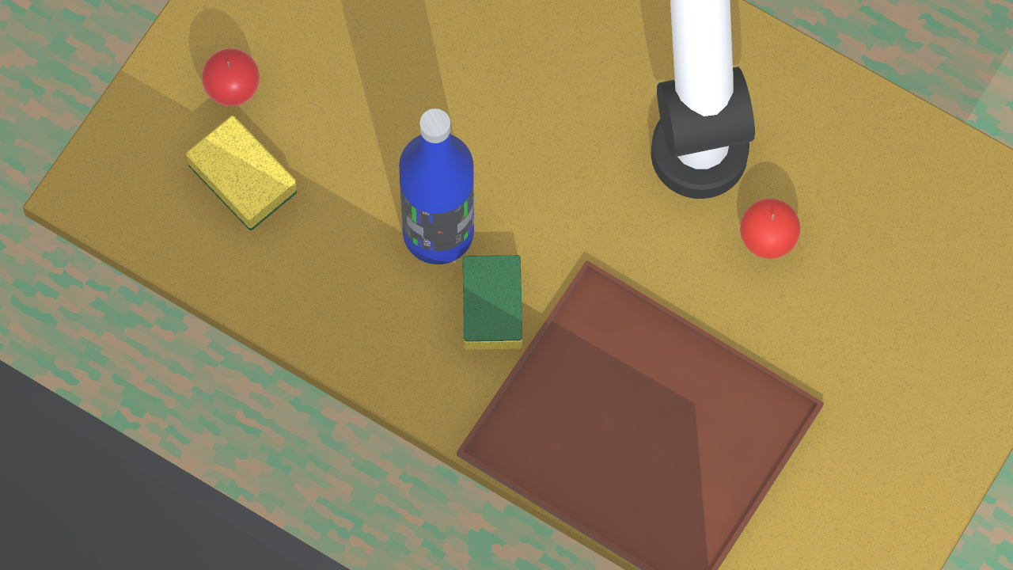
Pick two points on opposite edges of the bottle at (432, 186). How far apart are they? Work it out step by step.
Physical size ~ 7.5 cm
Edges: (400, 186), (473, 186)
Size in pixels = 473 - 400 = 73 px
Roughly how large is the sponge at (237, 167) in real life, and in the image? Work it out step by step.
Physical size ~ 11.0 cm
Edges: (206, 135), (276, 209)
Size in pixels = sqrt((276 - 206)**2 + (209 - 135)**2) = 102 px
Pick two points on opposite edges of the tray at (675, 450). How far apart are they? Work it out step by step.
Physical size ~ 29.4 cm
Edges: (521, 355), (760, 503)
Size in pixels = sqrt((760 - 521)**2 + (503 - 355)**2) = 281 px
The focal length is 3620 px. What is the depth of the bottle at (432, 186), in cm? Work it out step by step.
Distance = focal length * physical size / size in pixels = 3620 * 7.5 / 73 = 371.9 cm
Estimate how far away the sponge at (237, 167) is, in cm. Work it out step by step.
Distance = focal length * physical size / size in pixels = 3620 * 11.0 / 102 = 390.4 cm
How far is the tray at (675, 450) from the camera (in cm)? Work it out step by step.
Distance = focal length * physical size / size in pixels = 3620 * 29.4 / 281 = 378.7 cm
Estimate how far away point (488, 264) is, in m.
3.806
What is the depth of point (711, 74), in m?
3.690
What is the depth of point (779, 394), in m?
3.790
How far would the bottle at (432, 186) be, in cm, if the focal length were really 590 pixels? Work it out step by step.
Distance = focal length * physical size / size in pixels = 590 * 7.5 / 73 = 60.6 cm
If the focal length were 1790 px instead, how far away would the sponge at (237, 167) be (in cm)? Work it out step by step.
Distance = focal length * physical size / size in pixels = 1790 * 11.0 / 102 = 193.0 cm
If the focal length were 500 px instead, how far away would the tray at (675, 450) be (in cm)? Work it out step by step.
Distance = focal length * physical size / size in pixels = 500 * 29.4 / 281 = 52.3 cm
